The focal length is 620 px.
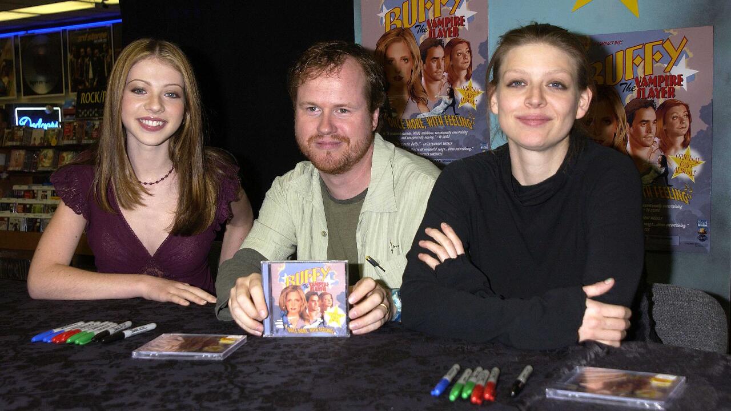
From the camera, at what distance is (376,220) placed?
6.74ft

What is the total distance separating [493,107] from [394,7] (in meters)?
1.27

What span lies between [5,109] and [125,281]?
726 cm

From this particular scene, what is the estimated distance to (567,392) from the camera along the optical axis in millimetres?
995

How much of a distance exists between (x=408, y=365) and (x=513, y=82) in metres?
0.90

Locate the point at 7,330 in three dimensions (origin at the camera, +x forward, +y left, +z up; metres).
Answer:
(1.51, 0.87, -0.30)

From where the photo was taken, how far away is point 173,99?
7.61 feet

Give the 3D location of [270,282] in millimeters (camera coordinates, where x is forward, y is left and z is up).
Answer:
(1387, 210, -171)

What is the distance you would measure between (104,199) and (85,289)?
1.63 ft

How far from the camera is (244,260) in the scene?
6.56ft

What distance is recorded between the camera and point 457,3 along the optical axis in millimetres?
2779

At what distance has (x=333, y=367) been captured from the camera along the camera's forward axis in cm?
118

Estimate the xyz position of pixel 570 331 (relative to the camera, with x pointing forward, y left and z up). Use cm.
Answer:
(126, -41, -26)

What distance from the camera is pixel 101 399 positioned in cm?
105

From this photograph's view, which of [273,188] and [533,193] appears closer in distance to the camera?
[533,193]

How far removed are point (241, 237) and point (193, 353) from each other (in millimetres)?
1314

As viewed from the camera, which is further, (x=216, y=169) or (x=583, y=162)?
(x=216, y=169)

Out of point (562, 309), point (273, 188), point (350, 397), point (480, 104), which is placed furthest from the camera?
point (480, 104)

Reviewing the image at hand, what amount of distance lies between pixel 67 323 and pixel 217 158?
42.2 inches

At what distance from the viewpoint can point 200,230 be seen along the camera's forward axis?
2.38 meters

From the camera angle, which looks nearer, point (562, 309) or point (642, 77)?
point (562, 309)

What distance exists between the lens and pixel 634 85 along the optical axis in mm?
2494

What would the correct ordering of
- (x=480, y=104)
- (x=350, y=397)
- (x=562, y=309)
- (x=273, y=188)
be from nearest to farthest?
(x=350, y=397) < (x=562, y=309) < (x=273, y=188) < (x=480, y=104)
